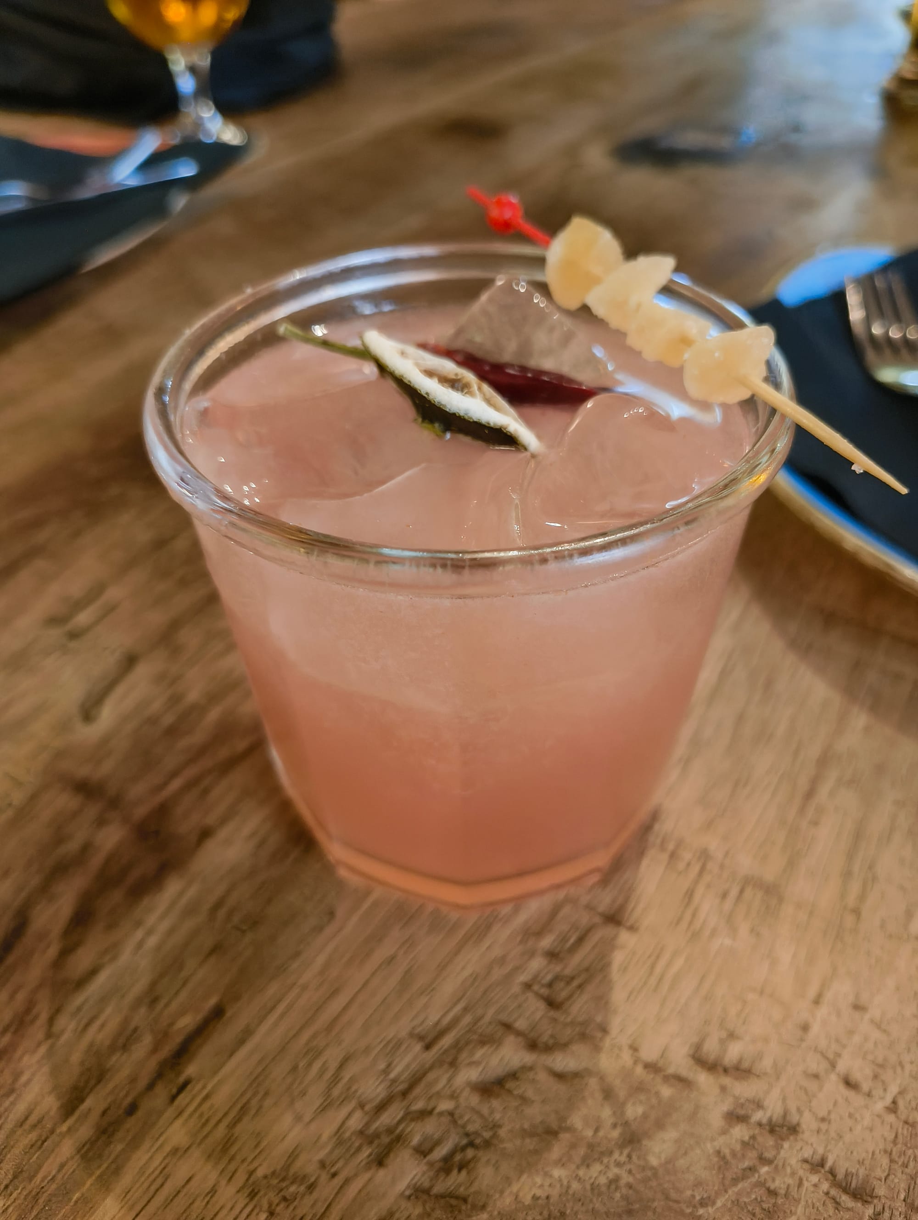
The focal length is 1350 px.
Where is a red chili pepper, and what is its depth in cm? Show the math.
Position in the image: (518, 380)
Edges: (418, 345), (606, 392)
Apparent span = sqrt((606 - 418)**2 + (392 - 345)**2) = 194 px
Real span ~ 2.8 cm
Distance from the camera = focal length * real span / apparent span = 1350 * 2.8 / 194 = 19.5 cm
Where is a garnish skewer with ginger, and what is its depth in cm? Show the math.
Position in the image: (662, 326)
Edges: (472, 187), (907, 491)
Apparent span = sqrt((907 - 472)**2 + (491 - 187)**2) = 531 px
Real span ~ 7.3 cm
Distance from the camera = focal length * real span / apparent span = 1350 * 7.3 / 531 = 18.6 cm
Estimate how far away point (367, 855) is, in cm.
19.9
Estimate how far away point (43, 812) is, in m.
0.206
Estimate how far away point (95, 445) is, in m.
0.280
